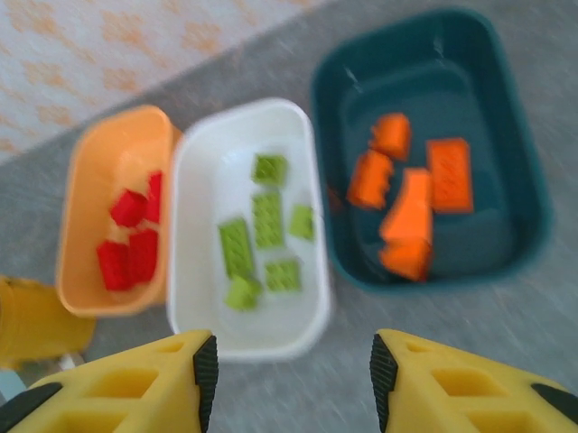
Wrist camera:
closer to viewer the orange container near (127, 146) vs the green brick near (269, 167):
The green brick
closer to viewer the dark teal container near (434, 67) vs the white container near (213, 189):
The dark teal container
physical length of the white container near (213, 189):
251 mm
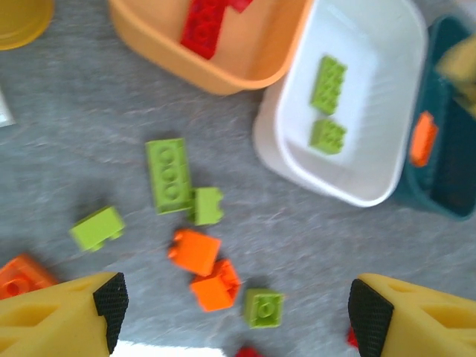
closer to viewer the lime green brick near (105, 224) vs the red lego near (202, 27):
The lime green brick
